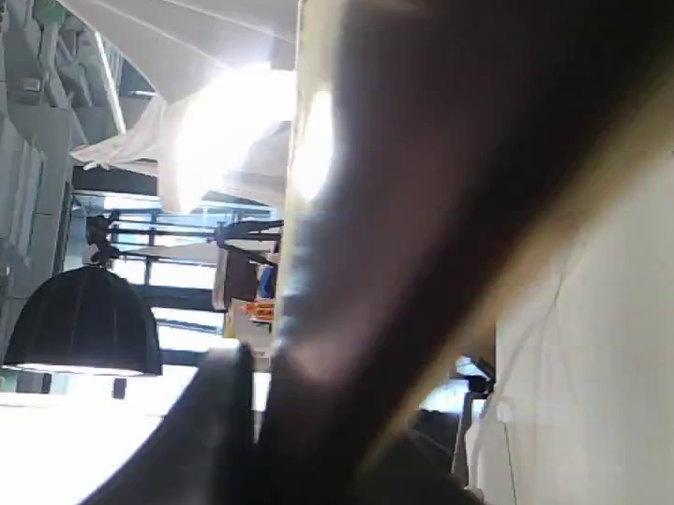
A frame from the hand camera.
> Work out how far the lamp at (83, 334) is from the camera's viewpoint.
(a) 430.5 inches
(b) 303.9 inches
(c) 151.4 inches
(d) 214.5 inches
c
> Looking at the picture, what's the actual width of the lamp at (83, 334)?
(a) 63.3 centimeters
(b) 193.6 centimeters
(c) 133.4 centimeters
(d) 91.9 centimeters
a
